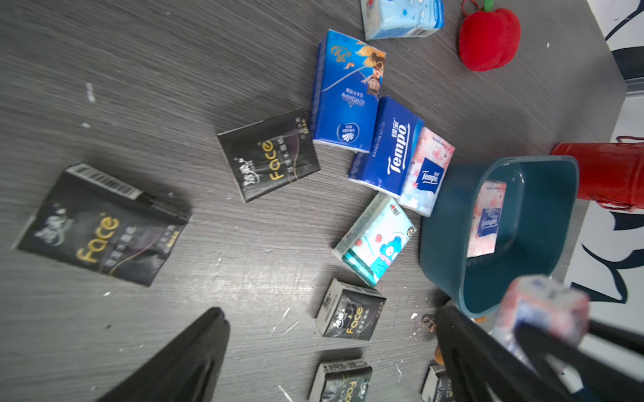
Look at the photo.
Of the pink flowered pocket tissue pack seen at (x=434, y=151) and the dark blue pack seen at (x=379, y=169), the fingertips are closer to the dark blue pack.
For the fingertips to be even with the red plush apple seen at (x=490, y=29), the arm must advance 21.0 cm.
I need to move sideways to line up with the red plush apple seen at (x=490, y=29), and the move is 16.5 cm right.
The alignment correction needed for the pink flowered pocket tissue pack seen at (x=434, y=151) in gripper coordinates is 10.6 cm right and 2.3 cm up.
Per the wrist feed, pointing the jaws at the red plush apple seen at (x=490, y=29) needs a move up.
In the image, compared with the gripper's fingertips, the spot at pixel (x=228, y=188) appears higher.
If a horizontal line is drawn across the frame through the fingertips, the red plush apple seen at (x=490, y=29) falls above it.
